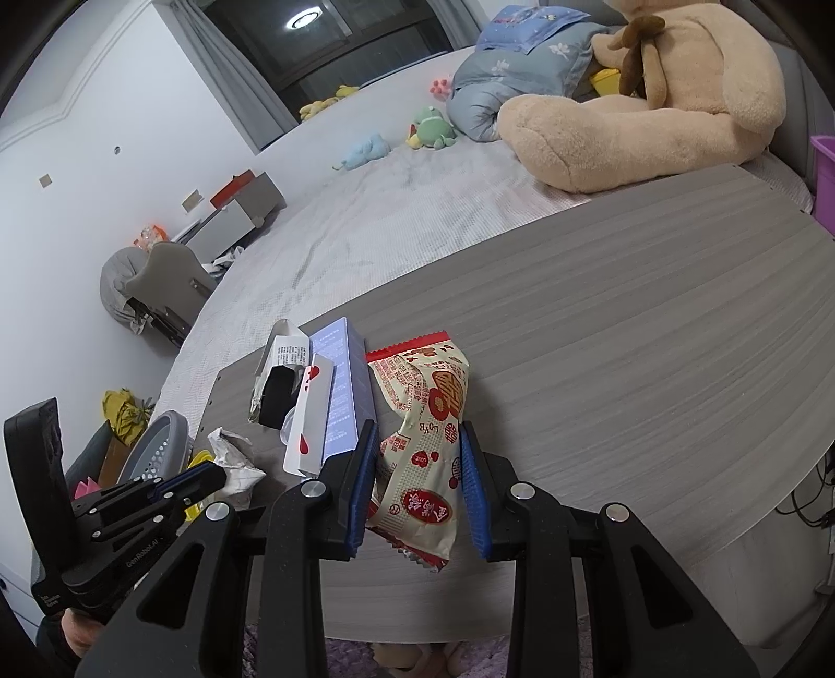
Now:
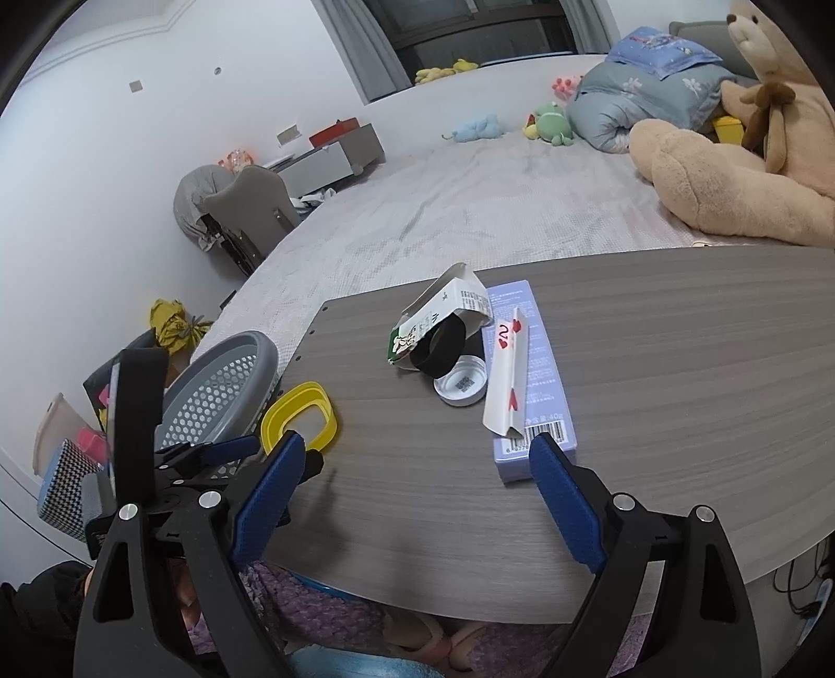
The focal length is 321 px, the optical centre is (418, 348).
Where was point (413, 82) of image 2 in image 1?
[298, 120]
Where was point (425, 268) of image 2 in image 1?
[312, 312]
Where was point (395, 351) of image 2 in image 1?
[251, 411]
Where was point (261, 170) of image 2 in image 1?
[169, 245]
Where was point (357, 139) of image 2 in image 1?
[253, 191]
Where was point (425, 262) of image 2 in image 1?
[312, 305]
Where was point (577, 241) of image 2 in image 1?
[449, 244]
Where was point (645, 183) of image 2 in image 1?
[522, 162]
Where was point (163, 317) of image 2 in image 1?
[115, 408]
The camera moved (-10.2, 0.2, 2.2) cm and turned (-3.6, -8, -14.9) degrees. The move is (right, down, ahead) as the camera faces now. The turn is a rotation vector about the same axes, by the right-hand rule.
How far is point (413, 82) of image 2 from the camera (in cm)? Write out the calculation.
Match in image 1: (298, 120)
Lens distortion: too large to triangulate
Depth by eye ≈ 142.4 cm
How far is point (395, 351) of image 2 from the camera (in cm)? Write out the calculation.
Match in image 1: (251, 411)
Lens distortion: too large to triangulate
Depth by eye ≈ 25.5 cm
